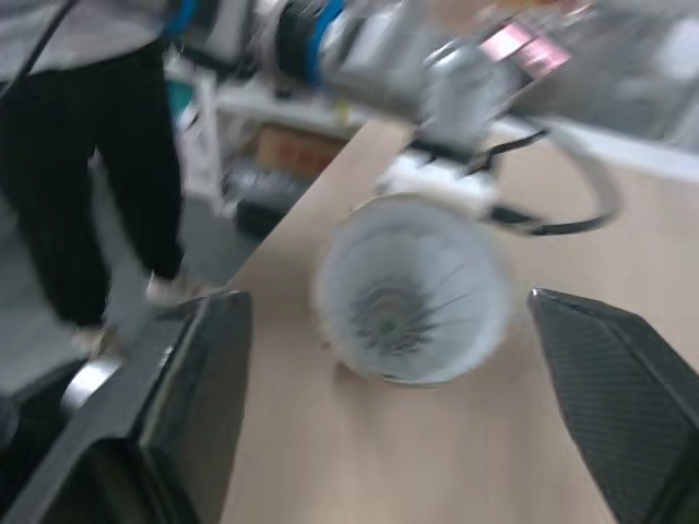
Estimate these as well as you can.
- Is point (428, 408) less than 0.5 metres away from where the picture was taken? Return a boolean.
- true
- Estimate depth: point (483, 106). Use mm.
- Close to 253 millimetres.
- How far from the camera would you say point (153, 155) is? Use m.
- 0.936 metres, roughly.
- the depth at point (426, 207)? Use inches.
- Looks like 7.0 inches.
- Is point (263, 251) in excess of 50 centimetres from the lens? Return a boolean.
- false
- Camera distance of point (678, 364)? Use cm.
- Its depth is about 6.5 centimetres.
